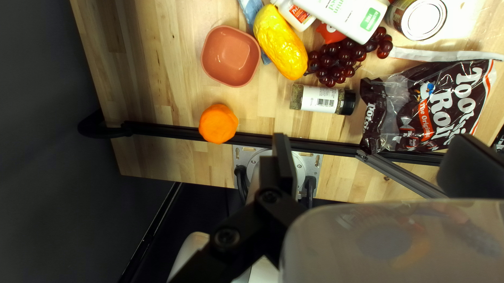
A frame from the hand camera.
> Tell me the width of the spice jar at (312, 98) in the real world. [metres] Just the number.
0.040
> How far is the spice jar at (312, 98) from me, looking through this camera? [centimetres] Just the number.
46.2
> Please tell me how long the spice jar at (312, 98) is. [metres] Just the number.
0.106
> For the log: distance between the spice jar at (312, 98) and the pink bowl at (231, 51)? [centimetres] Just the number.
15.8
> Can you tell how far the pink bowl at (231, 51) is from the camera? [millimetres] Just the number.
473
